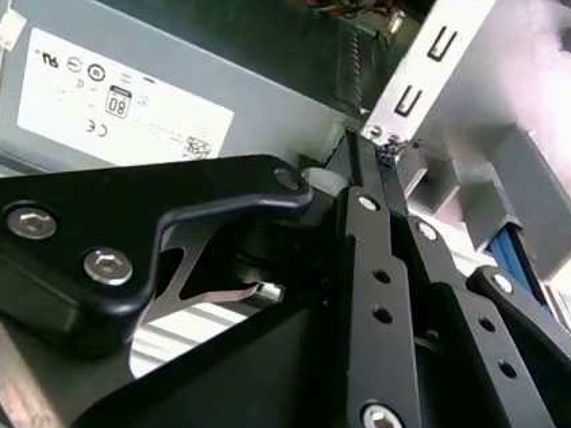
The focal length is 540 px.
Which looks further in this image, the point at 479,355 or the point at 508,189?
the point at 508,189

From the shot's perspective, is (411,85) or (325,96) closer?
(411,85)

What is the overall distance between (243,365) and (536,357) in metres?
0.060

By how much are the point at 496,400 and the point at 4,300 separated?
6.8 centimetres

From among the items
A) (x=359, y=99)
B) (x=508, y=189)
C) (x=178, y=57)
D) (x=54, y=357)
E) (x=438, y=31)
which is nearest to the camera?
(x=54, y=357)

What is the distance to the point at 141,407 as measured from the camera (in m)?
0.063

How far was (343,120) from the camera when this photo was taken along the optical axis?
7.94 inches

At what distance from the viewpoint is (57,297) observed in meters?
0.068

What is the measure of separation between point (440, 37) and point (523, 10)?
7.34 inches

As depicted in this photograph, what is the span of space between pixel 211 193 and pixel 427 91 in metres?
0.106

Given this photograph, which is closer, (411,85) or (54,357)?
(54,357)

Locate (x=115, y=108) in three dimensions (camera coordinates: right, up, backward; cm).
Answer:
(-6.5, 4.1, -20.8)

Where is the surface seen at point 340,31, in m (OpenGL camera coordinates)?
(0.031, 0.103, -0.296)

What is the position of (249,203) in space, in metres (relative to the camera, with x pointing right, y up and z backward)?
(-0.007, 0.002, -0.101)

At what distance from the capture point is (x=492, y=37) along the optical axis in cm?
32.3

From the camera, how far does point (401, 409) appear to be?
0.219 feet

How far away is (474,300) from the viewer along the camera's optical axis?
3.85 inches

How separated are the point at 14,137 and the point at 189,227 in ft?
0.522

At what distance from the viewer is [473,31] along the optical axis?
0.164 metres

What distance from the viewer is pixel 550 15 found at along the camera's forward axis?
311 millimetres

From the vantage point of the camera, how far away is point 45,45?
19.7 centimetres

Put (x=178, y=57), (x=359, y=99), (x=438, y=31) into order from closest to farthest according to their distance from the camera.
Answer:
(x=438, y=31) < (x=178, y=57) < (x=359, y=99)

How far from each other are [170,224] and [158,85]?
127 millimetres
